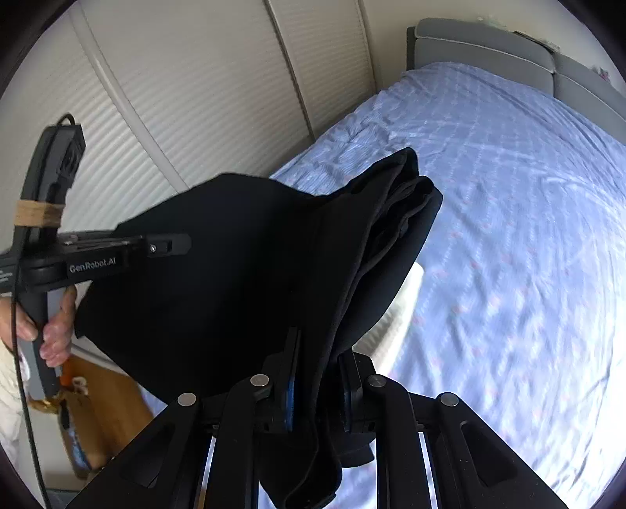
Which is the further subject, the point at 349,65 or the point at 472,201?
the point at 349,65

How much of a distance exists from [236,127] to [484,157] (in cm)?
103.3

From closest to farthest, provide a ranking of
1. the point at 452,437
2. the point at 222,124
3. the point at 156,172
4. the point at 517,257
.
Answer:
the point at 452,437 → the point at 517,257 → the point at 156,172 → the point at 222,124

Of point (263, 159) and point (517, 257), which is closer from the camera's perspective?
point (517, 257)

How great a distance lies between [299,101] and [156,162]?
87.8 centimetres

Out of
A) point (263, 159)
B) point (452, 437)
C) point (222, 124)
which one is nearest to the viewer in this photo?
point (452, 437)

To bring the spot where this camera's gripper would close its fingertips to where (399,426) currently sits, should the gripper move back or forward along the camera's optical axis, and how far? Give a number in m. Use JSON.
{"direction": "back", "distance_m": 0.078}

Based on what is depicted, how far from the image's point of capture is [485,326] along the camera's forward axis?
0.277m

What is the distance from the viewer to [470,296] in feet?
1.002

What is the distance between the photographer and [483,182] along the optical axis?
1.374 ft

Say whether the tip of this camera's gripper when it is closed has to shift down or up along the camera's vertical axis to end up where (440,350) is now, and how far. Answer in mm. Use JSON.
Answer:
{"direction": "down", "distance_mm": 74}

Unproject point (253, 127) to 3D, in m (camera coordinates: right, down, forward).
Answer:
(-0.320, -0.710, 1.036)

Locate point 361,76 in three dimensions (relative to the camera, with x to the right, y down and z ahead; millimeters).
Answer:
(356, -1519, 1431)

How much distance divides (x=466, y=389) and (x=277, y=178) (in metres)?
0.536

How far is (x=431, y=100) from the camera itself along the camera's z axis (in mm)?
691

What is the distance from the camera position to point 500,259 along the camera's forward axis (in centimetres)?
32.3

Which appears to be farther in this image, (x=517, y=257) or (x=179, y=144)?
(x=179, y=144)

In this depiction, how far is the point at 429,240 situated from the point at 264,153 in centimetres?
111.6

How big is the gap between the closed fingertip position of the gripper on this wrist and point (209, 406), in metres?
0.076

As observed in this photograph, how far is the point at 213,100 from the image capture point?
773 mm

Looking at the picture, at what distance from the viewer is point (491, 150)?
484 mm

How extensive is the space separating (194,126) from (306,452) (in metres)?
1.098

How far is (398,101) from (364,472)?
102.4cm

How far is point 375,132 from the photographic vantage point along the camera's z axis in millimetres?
571

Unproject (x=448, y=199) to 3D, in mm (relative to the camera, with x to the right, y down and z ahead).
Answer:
(258, -135, 406)

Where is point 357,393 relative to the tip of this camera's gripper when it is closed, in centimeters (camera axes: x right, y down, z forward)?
(1.2, 0.4, -5.9)

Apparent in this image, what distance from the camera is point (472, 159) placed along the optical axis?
467mm
